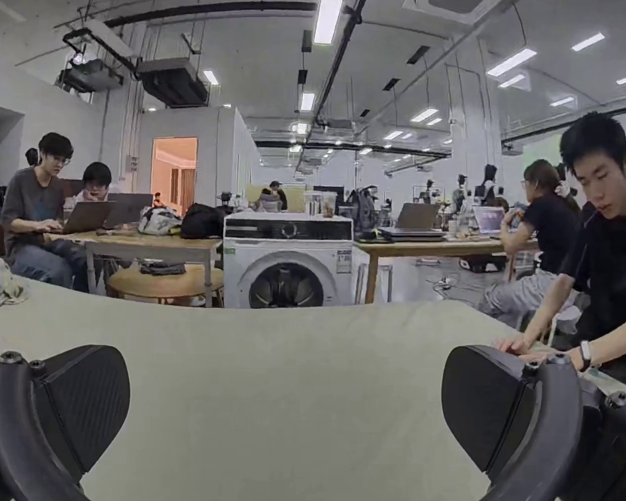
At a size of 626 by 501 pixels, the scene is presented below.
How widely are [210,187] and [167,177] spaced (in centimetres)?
112.2

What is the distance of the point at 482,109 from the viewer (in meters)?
5.17

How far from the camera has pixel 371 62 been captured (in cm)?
659.4

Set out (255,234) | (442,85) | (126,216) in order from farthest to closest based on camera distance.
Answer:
1. (442,85)
2. (126,216)
3. (255,234)

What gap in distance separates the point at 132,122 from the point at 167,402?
6480 millimetres

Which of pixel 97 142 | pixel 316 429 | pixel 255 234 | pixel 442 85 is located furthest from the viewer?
pixel 442 85

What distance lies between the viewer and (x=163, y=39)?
14.801 ft

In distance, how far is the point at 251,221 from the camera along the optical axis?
1207mm

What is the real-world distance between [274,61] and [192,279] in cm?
709.6

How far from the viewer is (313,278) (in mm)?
1297

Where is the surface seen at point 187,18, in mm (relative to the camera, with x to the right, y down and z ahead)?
(-2616, -4945, 4180)

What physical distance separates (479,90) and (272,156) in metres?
5.80

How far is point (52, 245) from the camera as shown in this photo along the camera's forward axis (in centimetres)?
112.7

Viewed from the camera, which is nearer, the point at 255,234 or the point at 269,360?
the point at 269,360

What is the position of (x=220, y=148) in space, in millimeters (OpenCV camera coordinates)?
(-2014, -2213, 5628)

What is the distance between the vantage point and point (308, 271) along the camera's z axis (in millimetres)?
1280

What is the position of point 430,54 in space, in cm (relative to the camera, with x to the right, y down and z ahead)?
(325.7, -498.4, 578.9)

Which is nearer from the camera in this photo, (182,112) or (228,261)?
(228,261)

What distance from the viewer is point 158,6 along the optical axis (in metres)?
3.45

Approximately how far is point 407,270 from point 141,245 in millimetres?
3567

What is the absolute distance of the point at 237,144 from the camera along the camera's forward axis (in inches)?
238.69

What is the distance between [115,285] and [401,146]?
27.159ft
